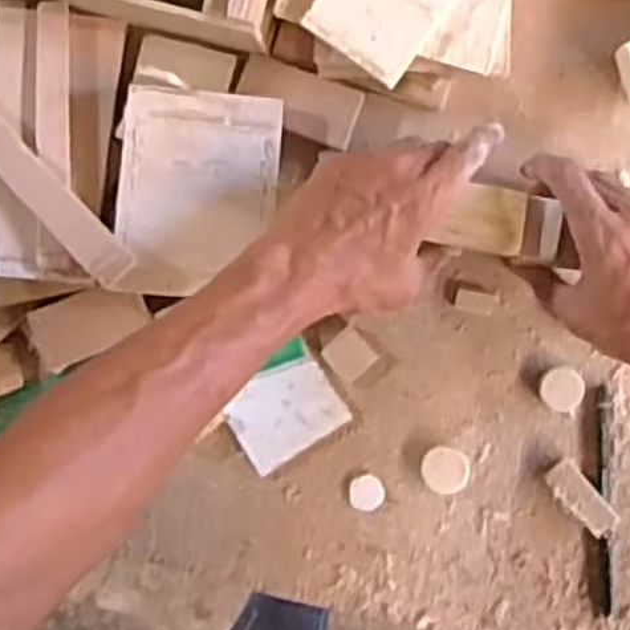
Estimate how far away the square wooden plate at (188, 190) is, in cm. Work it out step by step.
Opposite edges: (187, 92), (187, 295)
Physical span: about 12.9 cm
Apparent span = 295 - 92 = 203 px
Focal length: about 920 px
Distance from the camera = focal length * physical span / apparent span = 920 * 12.9 / 203 = 58.5 cm
